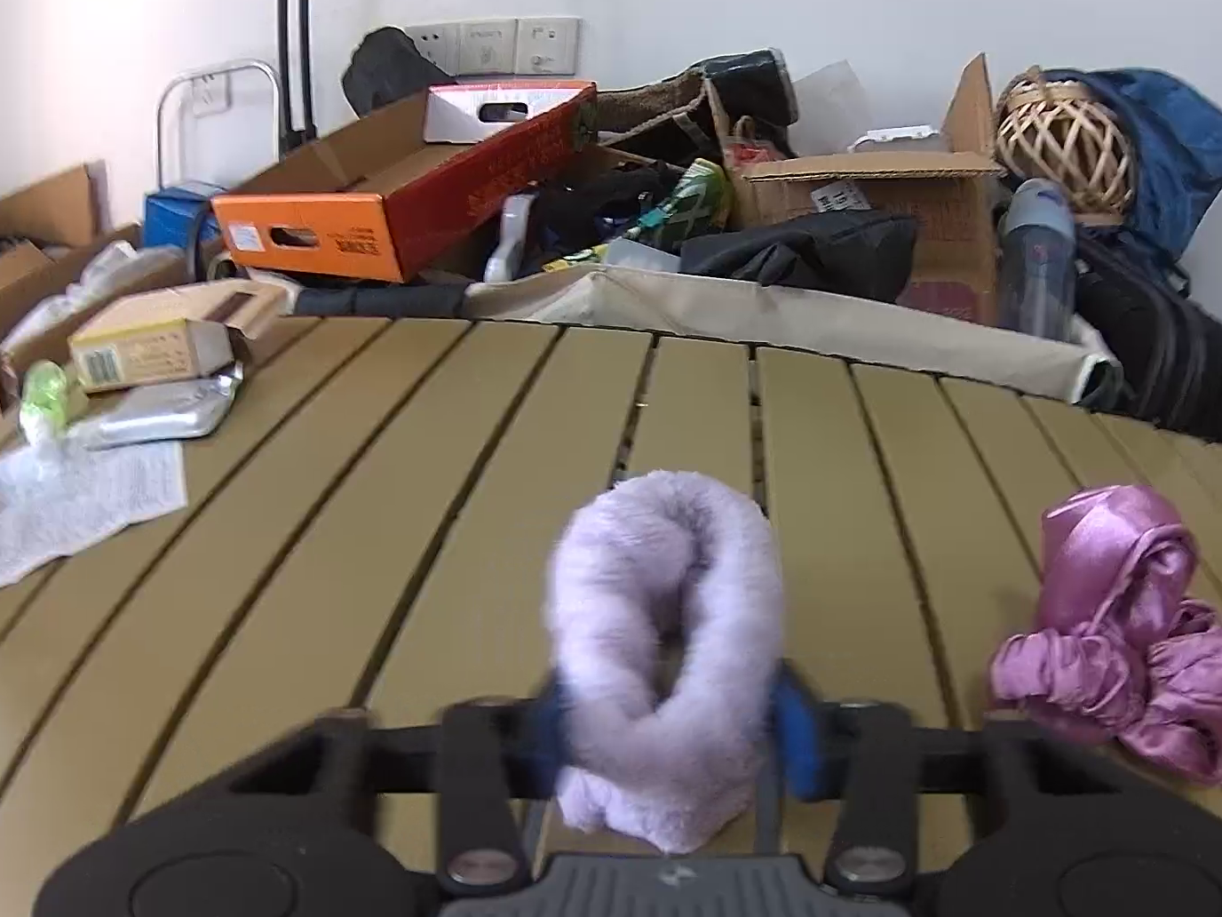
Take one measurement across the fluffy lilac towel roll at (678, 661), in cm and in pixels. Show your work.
Actual span ≈ 4.5 cm
Endpoints: (555, 661), (777, 661)
Span in the image = 777 - 555 = 222 px
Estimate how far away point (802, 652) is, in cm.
20.8
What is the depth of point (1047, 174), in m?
0.657
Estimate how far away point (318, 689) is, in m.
0.175
